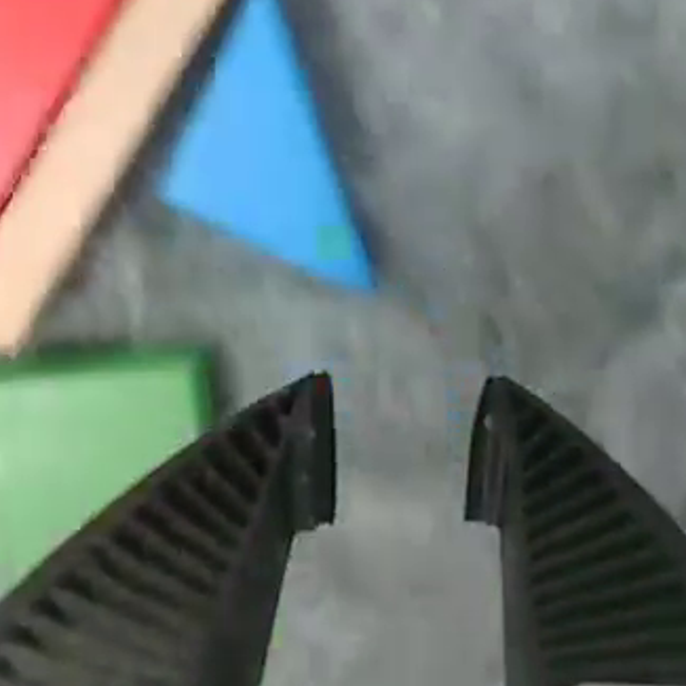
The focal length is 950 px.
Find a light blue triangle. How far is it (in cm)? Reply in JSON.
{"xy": [250, 165], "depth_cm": 13.4}
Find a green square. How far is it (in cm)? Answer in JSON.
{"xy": [62, 429], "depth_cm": 14.3}
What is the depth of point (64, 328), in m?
0.147
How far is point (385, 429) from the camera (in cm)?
15.3
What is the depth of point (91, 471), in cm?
14.6
